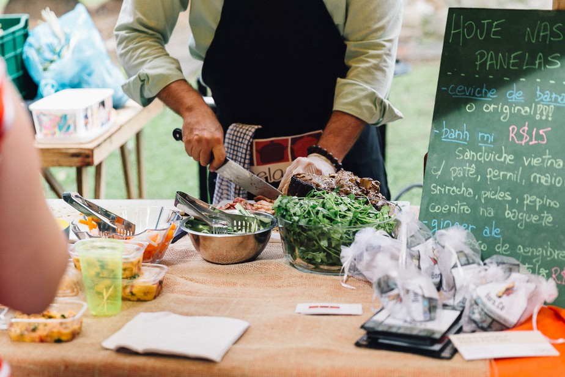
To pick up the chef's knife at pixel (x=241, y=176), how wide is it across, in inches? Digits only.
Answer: 1.5
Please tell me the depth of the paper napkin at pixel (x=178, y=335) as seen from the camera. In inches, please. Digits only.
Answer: 60.0
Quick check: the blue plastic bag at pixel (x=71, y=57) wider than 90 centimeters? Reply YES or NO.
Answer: NO
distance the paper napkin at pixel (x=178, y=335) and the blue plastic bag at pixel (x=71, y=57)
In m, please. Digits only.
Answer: 1.830
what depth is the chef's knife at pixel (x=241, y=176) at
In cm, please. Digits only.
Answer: 208.4
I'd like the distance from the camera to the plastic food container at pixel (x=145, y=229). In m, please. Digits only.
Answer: 1.956
